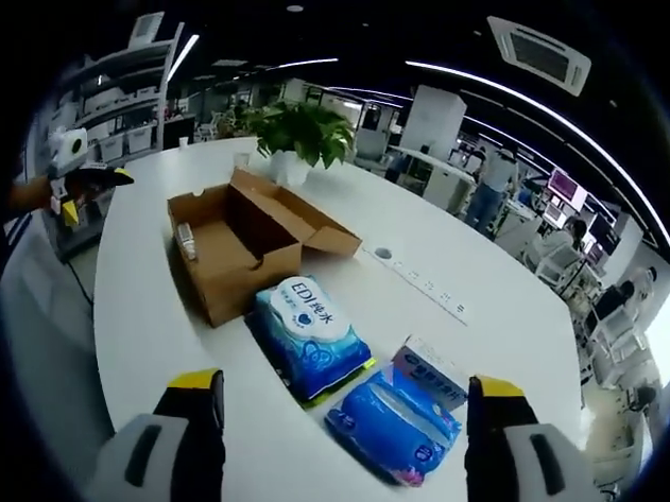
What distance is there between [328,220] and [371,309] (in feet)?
0.734

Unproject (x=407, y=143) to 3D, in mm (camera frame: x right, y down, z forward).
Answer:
(1712, -2662, 4835)

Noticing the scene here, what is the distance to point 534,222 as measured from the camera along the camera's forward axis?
6.427 feet

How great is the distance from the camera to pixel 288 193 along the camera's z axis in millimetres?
566

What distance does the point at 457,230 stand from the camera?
29.95 inches

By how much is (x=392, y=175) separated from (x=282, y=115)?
11.778 feet

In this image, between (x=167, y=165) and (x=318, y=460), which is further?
(x=167, y=165)

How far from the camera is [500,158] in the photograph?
184.2 cm

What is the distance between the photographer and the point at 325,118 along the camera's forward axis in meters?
0.618

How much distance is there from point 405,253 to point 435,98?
220.77 inches

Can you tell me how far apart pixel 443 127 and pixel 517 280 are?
16.762ft

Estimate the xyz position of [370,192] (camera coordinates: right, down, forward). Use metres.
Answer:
(0.137, -0.233, 0.862)

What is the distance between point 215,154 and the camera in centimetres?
103.2

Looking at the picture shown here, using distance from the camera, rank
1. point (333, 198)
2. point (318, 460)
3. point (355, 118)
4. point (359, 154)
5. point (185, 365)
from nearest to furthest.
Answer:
point (318, 460), point (185, 365), point (333, 198), point (359, 154), point (355, 118)

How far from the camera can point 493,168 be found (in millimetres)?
1957

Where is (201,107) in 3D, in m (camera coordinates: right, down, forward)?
(-3.819, -4.173, 4.562)

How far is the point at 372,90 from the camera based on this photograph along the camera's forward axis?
5.025 metres

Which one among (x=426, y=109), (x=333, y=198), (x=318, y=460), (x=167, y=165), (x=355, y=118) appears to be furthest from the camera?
(x=355, y=118)

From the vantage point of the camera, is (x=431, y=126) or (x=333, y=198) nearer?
(x=333, y=198)

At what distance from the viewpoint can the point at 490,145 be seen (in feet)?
15.081

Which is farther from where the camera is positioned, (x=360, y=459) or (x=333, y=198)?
(x=333, y=198)

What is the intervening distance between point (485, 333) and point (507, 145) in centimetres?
263.7

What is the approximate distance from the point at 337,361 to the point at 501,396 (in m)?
0.180
